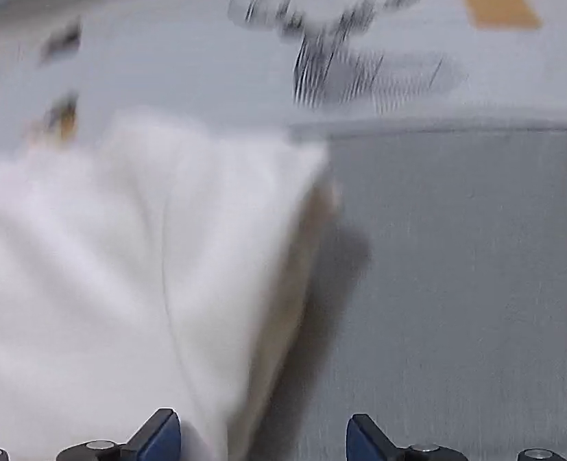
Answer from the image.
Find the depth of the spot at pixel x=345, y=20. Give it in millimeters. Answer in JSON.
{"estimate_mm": 418}

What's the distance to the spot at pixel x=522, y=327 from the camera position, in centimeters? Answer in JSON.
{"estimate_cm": 21.9}

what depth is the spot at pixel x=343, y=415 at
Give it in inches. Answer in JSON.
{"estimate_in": 8.3}

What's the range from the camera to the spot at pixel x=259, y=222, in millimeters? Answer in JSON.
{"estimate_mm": 191}

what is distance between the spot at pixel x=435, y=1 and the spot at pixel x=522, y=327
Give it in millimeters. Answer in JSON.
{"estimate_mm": 320}

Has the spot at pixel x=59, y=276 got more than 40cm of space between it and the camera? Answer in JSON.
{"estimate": false}

